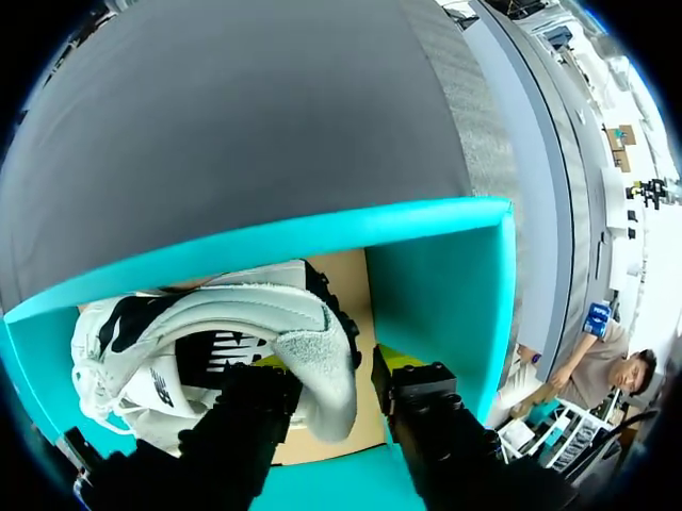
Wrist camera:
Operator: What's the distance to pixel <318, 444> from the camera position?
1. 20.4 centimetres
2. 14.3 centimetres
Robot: 1. 20.4 centimetres
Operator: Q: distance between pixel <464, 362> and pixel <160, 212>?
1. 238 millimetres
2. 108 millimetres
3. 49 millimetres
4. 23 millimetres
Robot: 1. 238 millimetres
